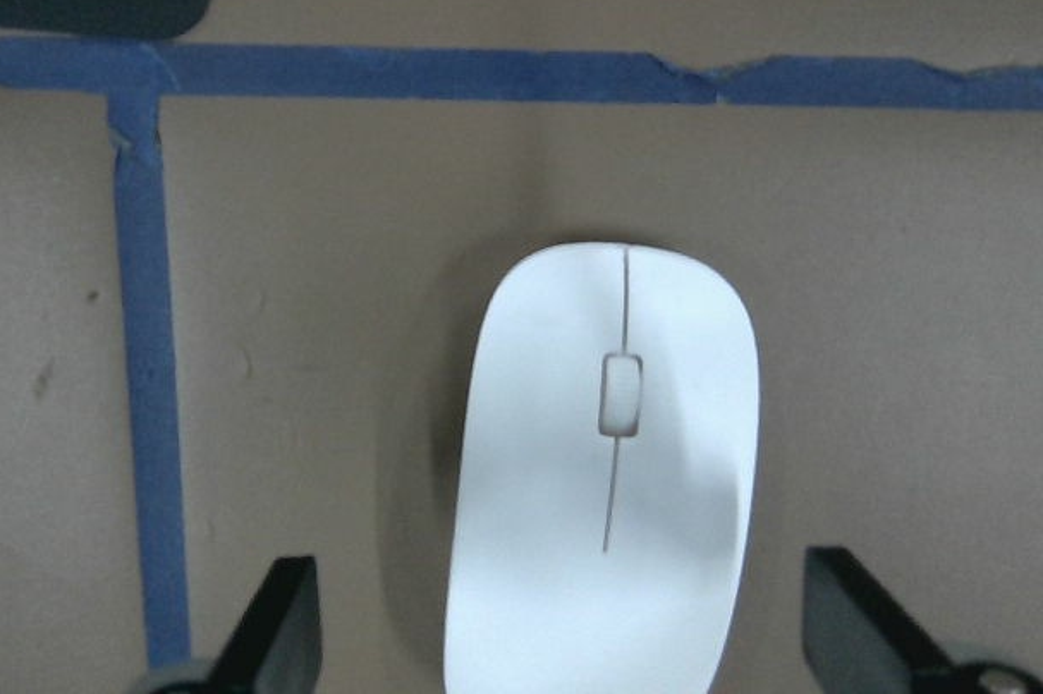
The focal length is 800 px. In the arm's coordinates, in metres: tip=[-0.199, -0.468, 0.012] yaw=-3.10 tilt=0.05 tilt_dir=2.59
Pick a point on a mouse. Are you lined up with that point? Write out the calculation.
Mouse: at (603, 469)
Going straight down, the gripper lands at: (555, 569)
Error right in the image ~ 0.010 m
Error up in the image ~ 0.022 m
Image right, in the arm's axes = (cos(yaw), sin(yaw)) = (cos(-3.10), sin(-3.10)) = (-0.999, -0.042)
Image up, in the arm's axes = (-sin(yaw), cos(yaw)) = (0.042, -0.999)
Move = error right * image right + error up * image up = 0.010 * (-0.999, -0.042) + 0.022 * (0.042, -0.999) = (-0.009, -0.022) m
Goal = tip + move = (-0.199, -0.468) + (-0.009, -0.022) = (-0.208, -0.490) m
Distance to move = sqrt((-0.009)**2 + (-0.022)**2) = 0.024 m
Lined up (within 0.02 m)? 0.024 >= 0.02, so no
